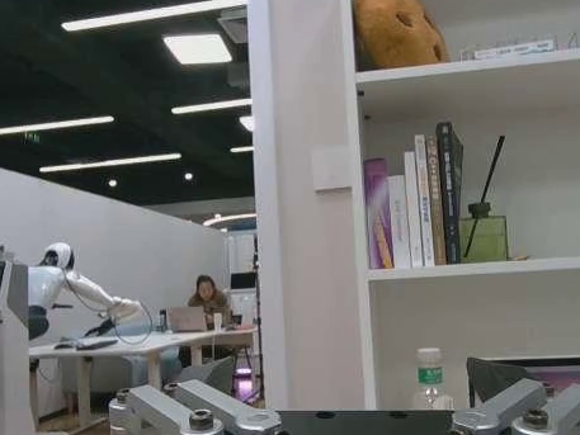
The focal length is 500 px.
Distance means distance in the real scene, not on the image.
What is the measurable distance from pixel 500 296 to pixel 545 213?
0.20 metres

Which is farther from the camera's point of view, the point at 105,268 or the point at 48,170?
the point at 48,170

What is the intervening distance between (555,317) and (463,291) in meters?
0.19

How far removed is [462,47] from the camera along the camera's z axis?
1082mm

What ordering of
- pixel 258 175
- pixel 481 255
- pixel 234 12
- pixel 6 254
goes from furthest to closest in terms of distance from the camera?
pixel 234 12 > pixel 6 254 > pixel 258 175 > pixel 481 255

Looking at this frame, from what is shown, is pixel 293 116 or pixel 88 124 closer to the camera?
pixel 293 116

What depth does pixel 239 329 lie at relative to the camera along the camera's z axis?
4257 millimetres

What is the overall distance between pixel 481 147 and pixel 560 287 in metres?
0.33

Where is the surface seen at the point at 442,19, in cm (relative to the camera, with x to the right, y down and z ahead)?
(33.4, -43.3, 109.8)

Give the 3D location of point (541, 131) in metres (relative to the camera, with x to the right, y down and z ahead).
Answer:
(0.527, -0.182, 1.022)

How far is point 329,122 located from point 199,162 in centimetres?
594.8

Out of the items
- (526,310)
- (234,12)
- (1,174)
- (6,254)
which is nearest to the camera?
(526,310)

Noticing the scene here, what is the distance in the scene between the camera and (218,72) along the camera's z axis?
6.48 m

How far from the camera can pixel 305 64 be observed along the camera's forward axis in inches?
46.06

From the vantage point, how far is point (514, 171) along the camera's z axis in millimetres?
1025

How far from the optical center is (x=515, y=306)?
989 millimetres

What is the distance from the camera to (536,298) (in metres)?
0.98

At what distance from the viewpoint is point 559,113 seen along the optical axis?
1.02m

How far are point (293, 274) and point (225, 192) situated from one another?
5.75m

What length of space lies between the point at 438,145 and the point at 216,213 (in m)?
5.94

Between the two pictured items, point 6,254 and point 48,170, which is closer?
point 6,254

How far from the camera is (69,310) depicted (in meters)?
4.49

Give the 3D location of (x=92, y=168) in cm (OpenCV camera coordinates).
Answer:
(-273.4, -67.2, 712.1)
